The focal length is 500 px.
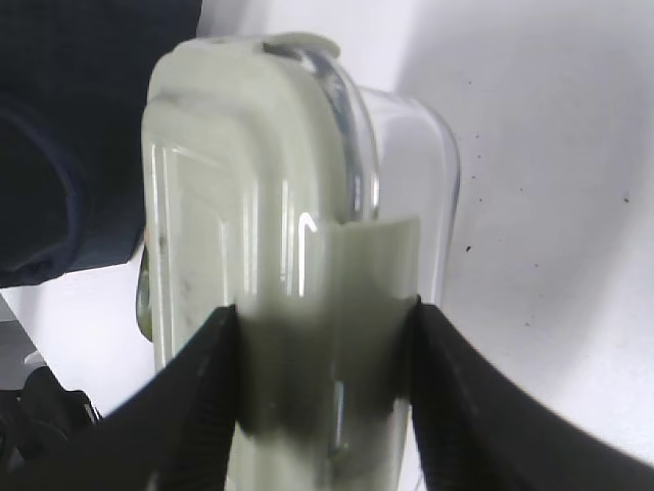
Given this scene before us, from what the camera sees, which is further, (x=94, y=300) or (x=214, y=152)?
(x=94, y=300)

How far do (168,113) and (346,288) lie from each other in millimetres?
68

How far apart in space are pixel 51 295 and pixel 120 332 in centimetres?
17.9

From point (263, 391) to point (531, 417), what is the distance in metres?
0.058

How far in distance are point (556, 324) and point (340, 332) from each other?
11.9cm

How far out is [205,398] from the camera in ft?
0.268

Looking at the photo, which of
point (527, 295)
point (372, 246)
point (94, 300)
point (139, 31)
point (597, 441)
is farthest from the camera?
point (94, 300)

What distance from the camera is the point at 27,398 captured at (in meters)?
0.624

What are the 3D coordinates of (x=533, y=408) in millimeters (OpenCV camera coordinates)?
(30, 27, 75)

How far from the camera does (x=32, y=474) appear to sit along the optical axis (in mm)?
59

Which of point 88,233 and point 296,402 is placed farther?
point 88,233

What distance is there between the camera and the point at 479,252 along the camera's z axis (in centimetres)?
20.7

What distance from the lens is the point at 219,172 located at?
11.4cm

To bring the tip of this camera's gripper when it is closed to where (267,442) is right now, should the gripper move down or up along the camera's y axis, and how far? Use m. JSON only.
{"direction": "down", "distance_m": 0.024}

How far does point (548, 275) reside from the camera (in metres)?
0.188

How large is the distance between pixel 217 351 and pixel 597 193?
0.146 m

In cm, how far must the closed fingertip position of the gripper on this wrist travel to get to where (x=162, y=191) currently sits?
6.0

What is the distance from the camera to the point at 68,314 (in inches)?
20.71

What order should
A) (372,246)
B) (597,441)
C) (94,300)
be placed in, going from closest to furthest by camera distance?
(597,441)
(372,246)
(94,300)

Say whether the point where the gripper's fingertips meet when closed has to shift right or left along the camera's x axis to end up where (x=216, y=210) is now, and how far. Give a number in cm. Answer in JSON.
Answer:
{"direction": "left", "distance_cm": 2.6}

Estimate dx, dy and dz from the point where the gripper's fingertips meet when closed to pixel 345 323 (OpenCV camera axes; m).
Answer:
(0.004, -0.006, -0.023)

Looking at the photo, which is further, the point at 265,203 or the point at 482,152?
the point at 482,152

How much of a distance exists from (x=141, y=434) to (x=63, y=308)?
0.539m

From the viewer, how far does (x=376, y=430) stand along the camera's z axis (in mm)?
107

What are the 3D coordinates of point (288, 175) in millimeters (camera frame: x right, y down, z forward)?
(-8, -10, 99)

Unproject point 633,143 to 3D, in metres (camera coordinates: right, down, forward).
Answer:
(0.102, -0.028, 0.169)

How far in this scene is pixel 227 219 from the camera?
116 mm
